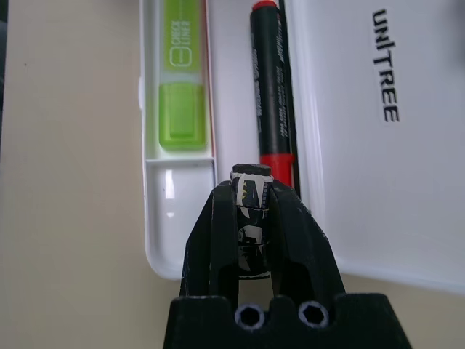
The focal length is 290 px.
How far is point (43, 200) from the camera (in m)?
0.150
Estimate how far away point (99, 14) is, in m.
0.167
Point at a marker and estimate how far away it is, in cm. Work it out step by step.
Position in the image: (277, 155)
Endpoints: (256, 95), (285, 92)
Size in pixels = √((285 - 256)² + (95 - 92)²) = 29 px
Physical size ≈ 1.7 cm
Distance from the camera = focal length × physical size / size in pixels = 290 × 1.7 / 29 = 17.0 cm
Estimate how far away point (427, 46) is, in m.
0.116
